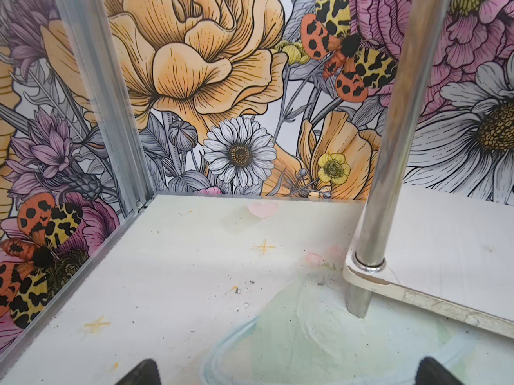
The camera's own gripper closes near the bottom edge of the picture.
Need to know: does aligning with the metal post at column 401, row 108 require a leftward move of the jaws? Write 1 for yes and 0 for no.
0
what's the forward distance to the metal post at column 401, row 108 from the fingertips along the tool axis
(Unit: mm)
roughly 119 millimetres
